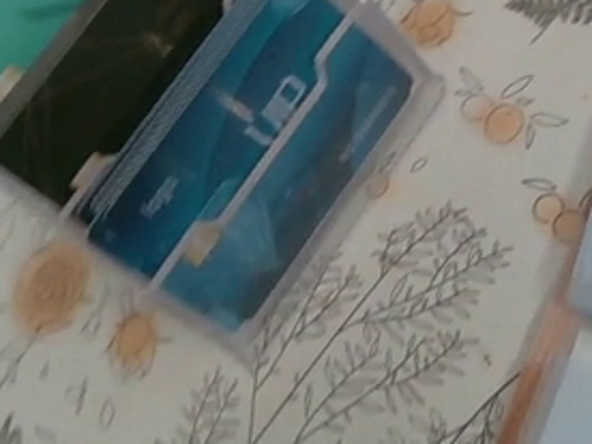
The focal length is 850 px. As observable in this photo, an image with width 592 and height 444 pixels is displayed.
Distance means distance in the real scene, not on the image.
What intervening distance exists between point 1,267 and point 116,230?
8.6 centimetres

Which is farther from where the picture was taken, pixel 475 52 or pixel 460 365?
pixel 475 52

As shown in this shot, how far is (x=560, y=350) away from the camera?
0.226 m

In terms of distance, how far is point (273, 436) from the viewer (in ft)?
0.823

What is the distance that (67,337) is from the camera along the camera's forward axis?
0.922ft

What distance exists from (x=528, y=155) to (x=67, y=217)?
0.134 meters

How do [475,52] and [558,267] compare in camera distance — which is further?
[475,52]

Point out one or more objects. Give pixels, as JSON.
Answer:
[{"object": "clear box", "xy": [164, 101]}]

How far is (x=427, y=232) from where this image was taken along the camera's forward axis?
0.253 m

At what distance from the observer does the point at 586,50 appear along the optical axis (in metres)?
0.253

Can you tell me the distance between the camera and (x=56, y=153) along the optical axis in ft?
0.784

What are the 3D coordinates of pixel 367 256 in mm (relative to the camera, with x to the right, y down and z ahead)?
(22, 10, 257)

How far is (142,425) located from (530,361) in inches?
4.60

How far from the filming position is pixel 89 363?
276mm

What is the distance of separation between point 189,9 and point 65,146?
0.175 ft

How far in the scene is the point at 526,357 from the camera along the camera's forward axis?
0.770ft

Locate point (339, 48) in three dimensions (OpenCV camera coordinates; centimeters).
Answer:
(1.3, -5.1, 24.2)
